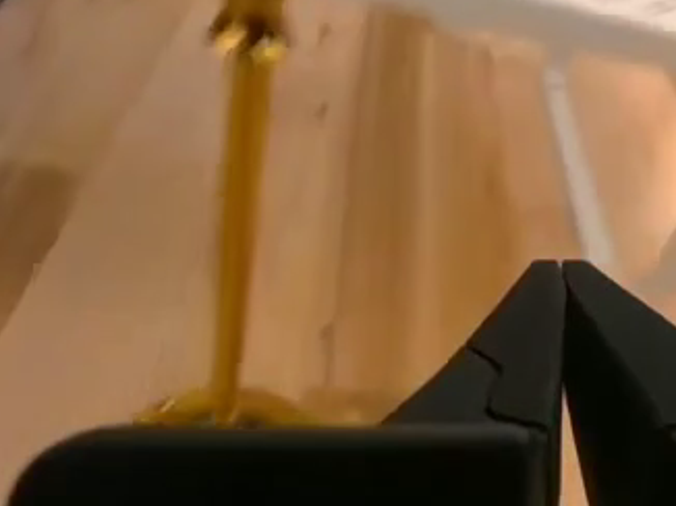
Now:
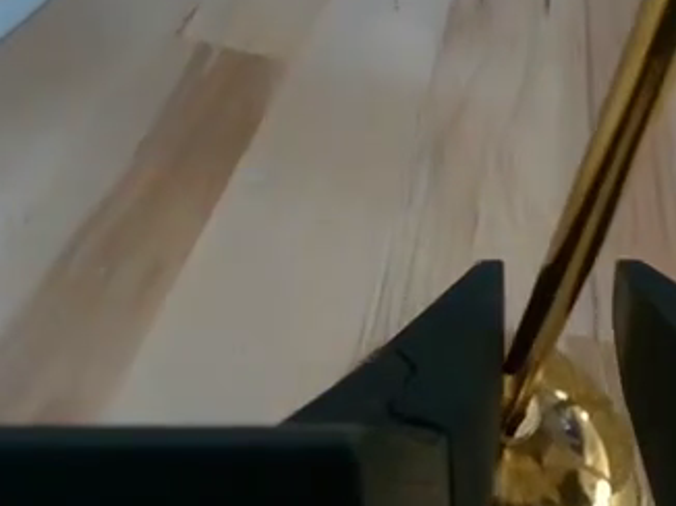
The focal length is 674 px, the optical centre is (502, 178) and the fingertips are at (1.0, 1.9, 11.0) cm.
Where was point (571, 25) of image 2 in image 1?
[340, 139]
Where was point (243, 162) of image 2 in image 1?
[41, 270]
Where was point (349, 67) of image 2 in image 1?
[141, 178]
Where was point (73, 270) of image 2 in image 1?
out of view
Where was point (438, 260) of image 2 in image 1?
[202, 345]
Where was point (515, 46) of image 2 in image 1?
[289, 152]
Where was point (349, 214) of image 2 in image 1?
[132, 311]
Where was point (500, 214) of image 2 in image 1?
[261, 303]
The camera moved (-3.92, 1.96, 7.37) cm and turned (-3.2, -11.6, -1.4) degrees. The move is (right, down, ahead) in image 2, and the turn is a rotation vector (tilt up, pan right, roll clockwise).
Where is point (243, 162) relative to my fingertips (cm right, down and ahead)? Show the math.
Match in image 1: (41, 270)
Lens distortion: small
Without the rotation = (41, 270) rotated by (3.2, 11.6, 1.4) degrees = (219, 216)
Parallax in y = 216 - 162 = 54 px
Pixels from centre = 216 - 178 = 38 px
Depth = (focal length · move down - pixels from centre · move ahead) / parallax = (674 · 1.96 - 38 · 7.37) / 54 = (1321.04 - 280.06) / 54 = 1040.98 / 54 = 19.3 cm
Right of the camera = (x - centre x) · depth / focal length = (243 - 502) · 19.3 / 674 = -7.4 cm
Down from the camera = (y - centre y) · depth / focal length = (162 - 178) · 19.3 / 674 = -0.5 cm
Offset = (right, down, depth) - fingertips = (-7.4, -0.5, 19.3) - (1.0, 1.9, 11.0) = (-8.4, -2.4, 8.3) cm
Between the fingers? no
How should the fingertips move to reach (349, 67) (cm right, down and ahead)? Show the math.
Match in image 1: (141, 178)
Lens distortion: small
Without the rotation = (141, 178) rotated by (3.2, 11.6, 1.4) degrees = (301, 135)
Parallax in y = 135 - 67 = 68 px
Pixels from centre = 135 - 178 = -43 px
Depth = (focal length · move down - pixels from centre · move ahead) / parallax = (674 · 1.96 - (-43) · 7.37) / 68 = (1321.04 - (-316.91)) / 68 = 1637.95 / 68 = 24.1 cm
Right of the camera = (x - centre x) · depth / focal length = (349 - 502) · 24.1 / 674 = -5.5 cm
Down from the camera = (y - centre y) · depth / focal length = (67 - 178) · 24.1 / 674 = -4.0 cm
Offset = (right, down, depth) - fingertips = (-5.5, -4.0, 24.1) - (1.0, 1.9, 11.0) = (-6.5, -5.9, 13.1) cm
Between the fingers? no
